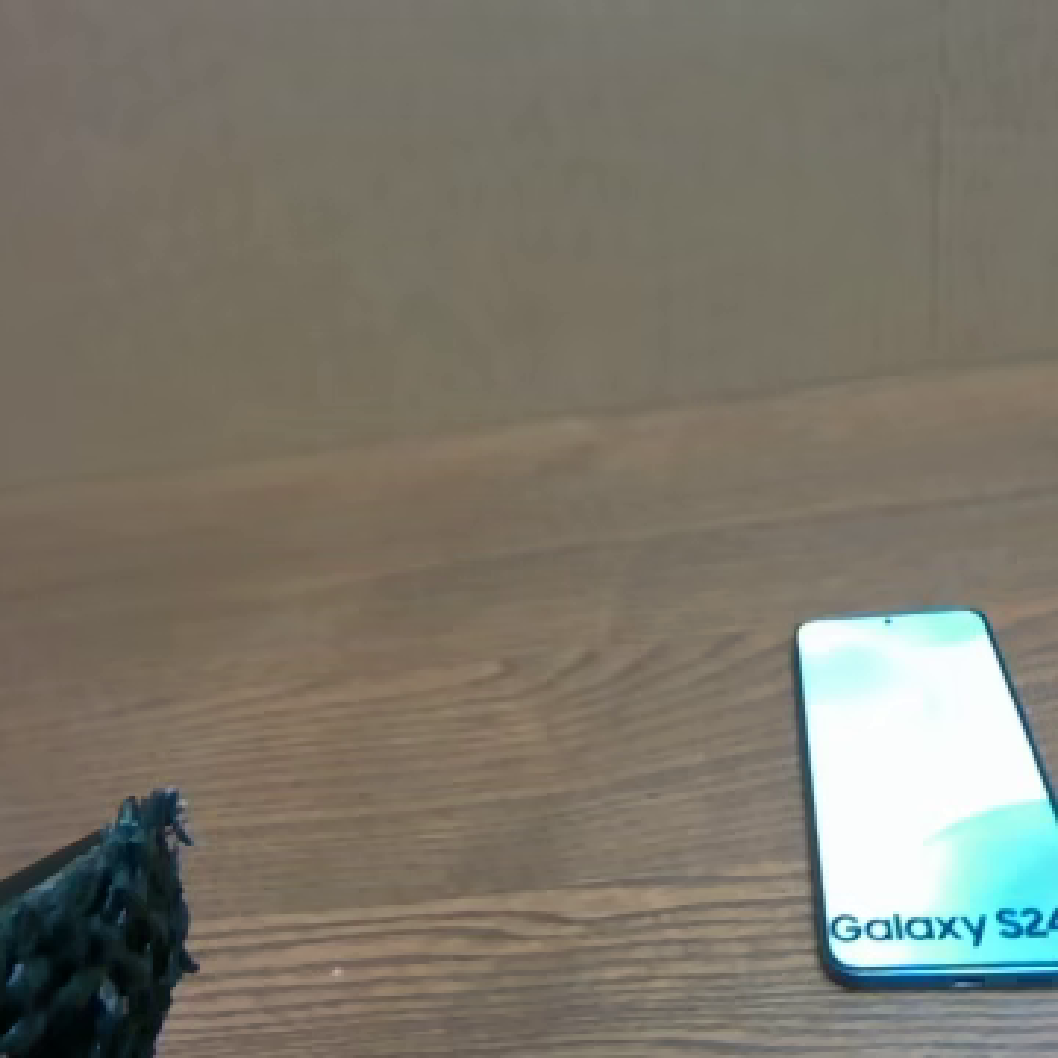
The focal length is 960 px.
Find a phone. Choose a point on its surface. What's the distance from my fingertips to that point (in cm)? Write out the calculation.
Where the fingertips would meet: pixel (634, 869), depth ≈ 9.5 cm
Phone: pixel (944, 862), depth ≈ 27.9 cm
Forward = object depth - fingertip depth = 27.9 - 9.5 = 18.4 cm
Right of the fingertips ≈ 8.9 cm
Down from the fingertips ≈ 6.3 cm
Distance = √(forward² + right² + down²) = √(18.4² + 8.9² + 6.3²) = 21.4 cm
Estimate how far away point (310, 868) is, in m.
0.32
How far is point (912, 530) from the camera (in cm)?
45.0
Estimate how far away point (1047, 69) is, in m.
0.52
